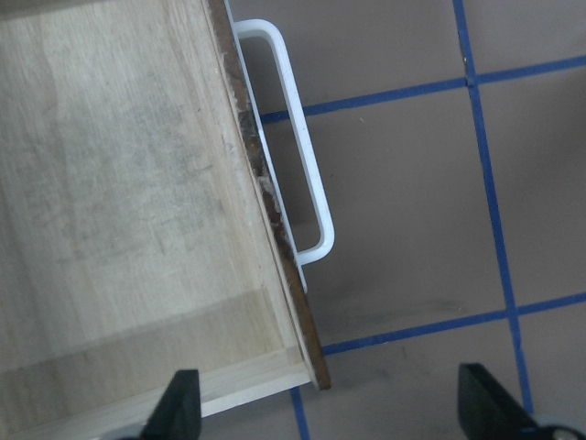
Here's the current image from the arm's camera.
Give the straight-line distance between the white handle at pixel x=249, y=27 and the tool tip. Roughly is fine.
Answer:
22 centimetres.
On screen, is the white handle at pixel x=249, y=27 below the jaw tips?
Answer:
No.
